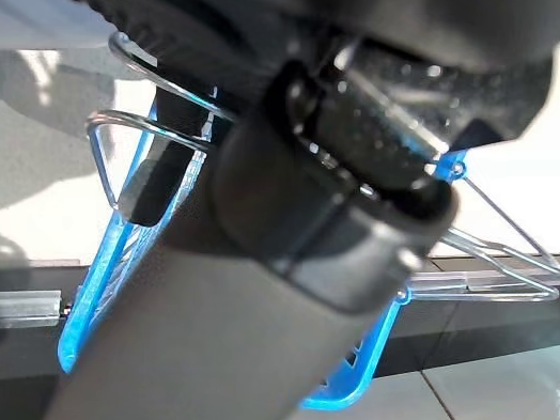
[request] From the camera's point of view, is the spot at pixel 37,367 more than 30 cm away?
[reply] yes
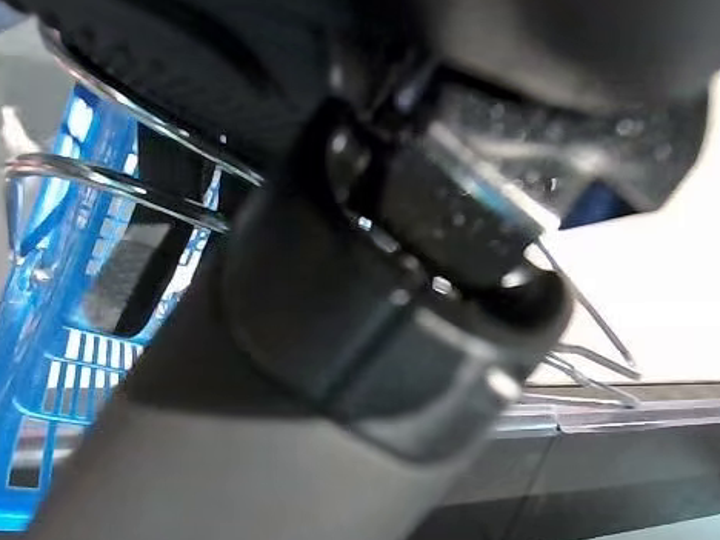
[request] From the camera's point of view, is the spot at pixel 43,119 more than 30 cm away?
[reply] yes
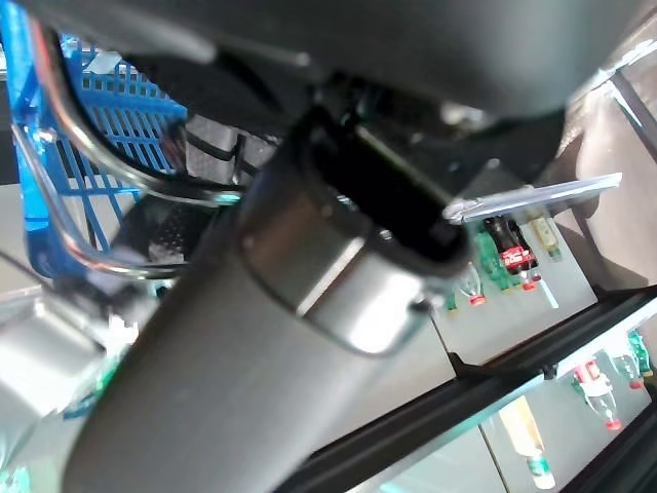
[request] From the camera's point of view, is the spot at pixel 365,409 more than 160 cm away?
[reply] no
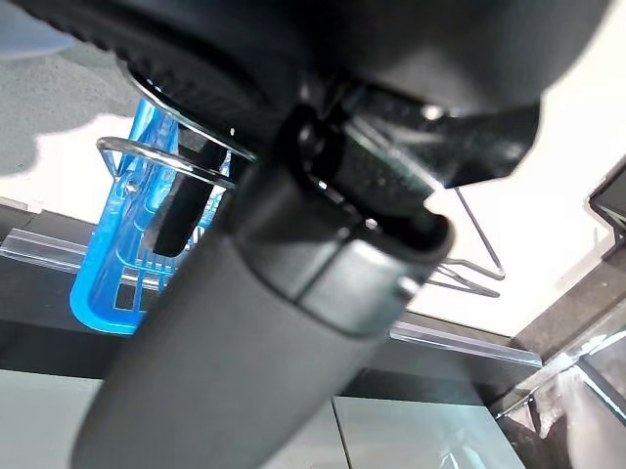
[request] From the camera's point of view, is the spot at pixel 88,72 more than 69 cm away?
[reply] no
